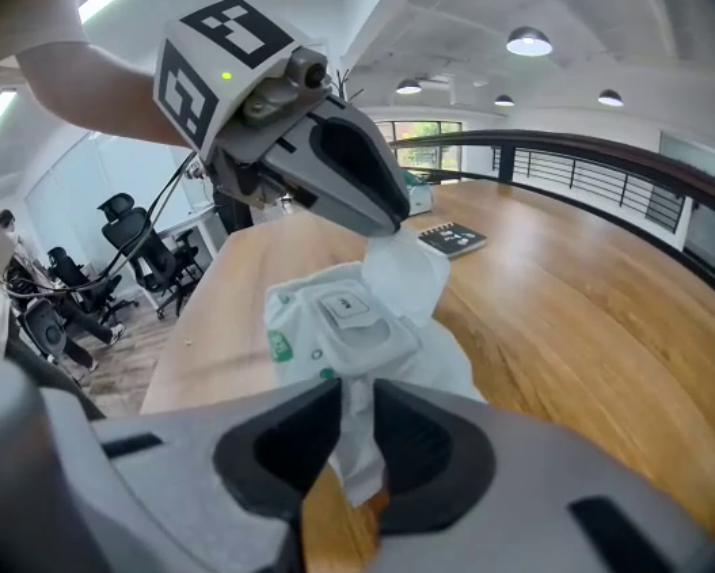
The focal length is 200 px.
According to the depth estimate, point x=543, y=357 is 0.137 m from the camera.
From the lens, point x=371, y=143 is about 0.138 m away.
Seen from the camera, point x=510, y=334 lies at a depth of 0.165 m.
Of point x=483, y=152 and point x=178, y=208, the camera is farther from point x=483, y=152.
